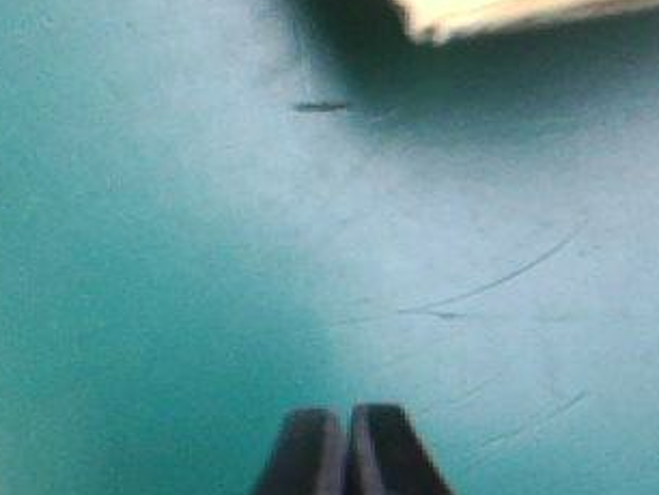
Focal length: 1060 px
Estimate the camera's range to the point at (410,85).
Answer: 179 mm
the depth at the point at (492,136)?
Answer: 180 mm
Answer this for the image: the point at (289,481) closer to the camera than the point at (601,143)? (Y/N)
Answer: Y
